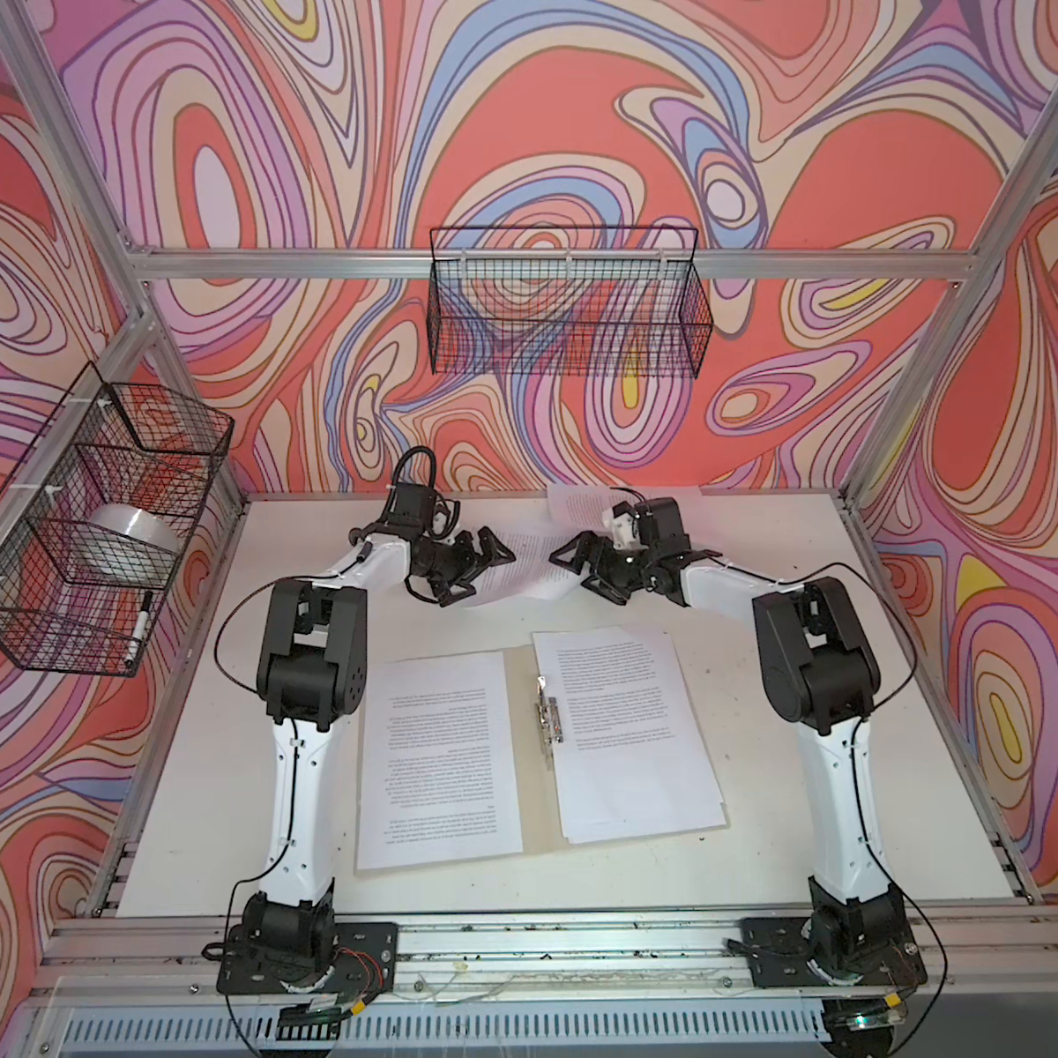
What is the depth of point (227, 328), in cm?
100.3
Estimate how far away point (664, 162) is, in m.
0.858
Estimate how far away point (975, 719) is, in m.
0.962
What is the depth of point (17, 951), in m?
0.710
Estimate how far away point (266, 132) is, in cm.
81.5
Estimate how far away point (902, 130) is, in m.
0.823
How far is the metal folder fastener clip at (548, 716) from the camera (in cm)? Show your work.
Real size: about 11.4 cm
Endpoints: (543, 674), (553, 757)
Size in pixels = sqrt((553 - 543)^2 + (757 - 674)^2) = 84 px
Focal length: about 650 px
Depth = focal length * real size / size in pixels = 650 * 11.4 / 84 = 88.2 cm
